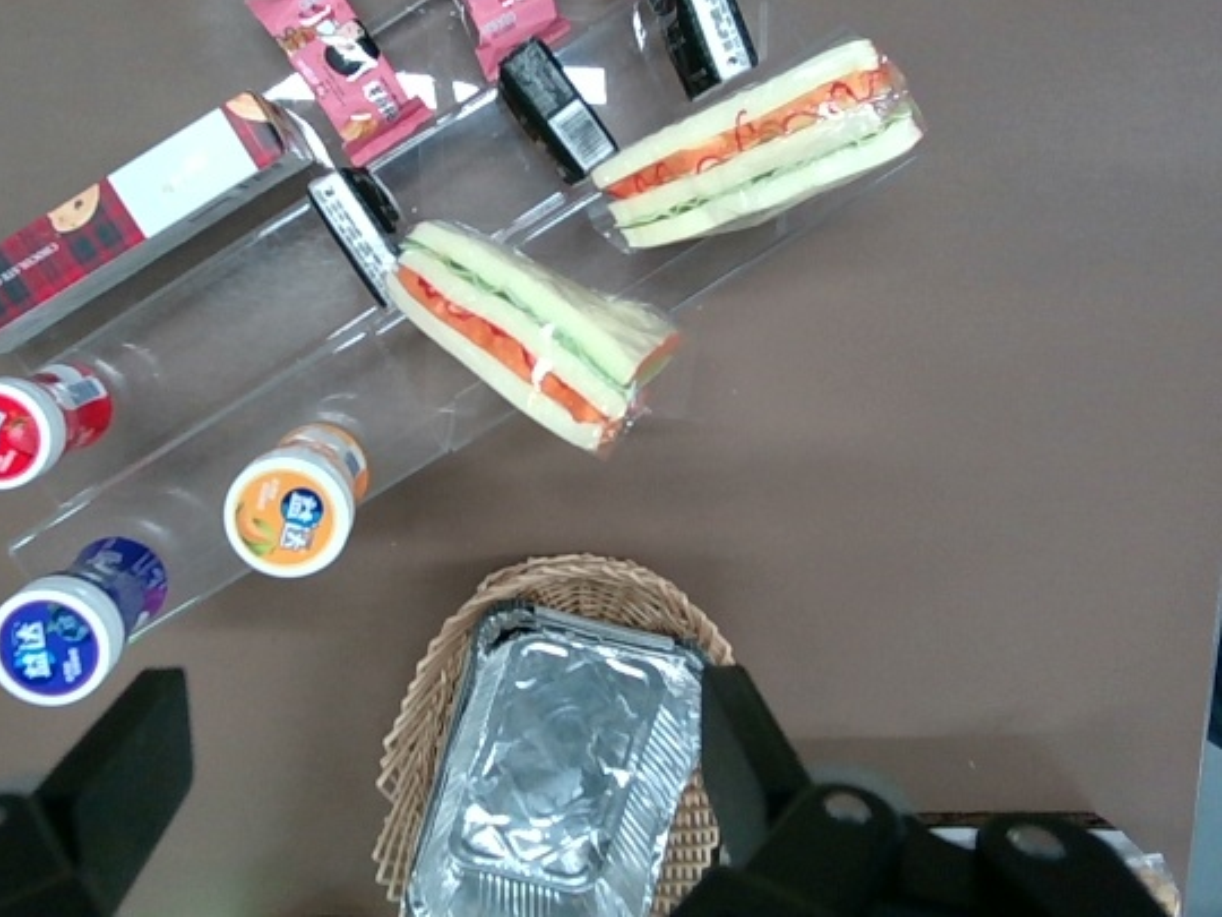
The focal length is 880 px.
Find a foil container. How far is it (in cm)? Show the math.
Position in the image: (571, 757)
Endpoints: (445, 753), (676, 811)
Size in the image = √((676 − 445)² + (811 − 753)²) = 238 px
True size ≈ 15.6 cm
Depth = focal length × true size ÷ size in the image = 880 × 15.6 ÷ 238 = 57.7 cm
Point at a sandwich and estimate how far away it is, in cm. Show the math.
Position in the image: (566, 352)
Endpoints: (487, 382), (551, 273)
Size in the image = √((551 − 487)² + (382 − 273)²) = 126 px
True size ≈ 5.6 cm
Depth = focal length × true size ÷ size in the image = 880 × 5.6 ÷ 126 = 39.1 cm
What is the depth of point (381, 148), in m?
0.529
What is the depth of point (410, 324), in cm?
45.1
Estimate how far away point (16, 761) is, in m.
0.633
